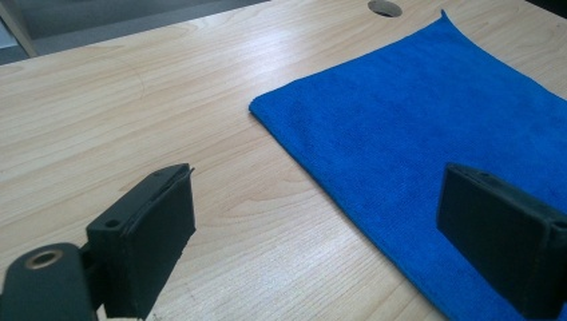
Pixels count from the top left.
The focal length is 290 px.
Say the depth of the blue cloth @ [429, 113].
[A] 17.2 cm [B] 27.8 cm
B
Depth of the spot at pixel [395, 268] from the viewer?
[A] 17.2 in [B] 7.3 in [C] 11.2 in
B
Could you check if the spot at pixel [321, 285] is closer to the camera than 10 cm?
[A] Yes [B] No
B
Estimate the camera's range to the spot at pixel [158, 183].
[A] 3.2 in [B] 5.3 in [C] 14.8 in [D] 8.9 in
A
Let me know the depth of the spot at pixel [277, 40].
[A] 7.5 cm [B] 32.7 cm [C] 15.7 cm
B
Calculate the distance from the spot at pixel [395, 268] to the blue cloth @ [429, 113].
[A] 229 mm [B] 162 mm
B
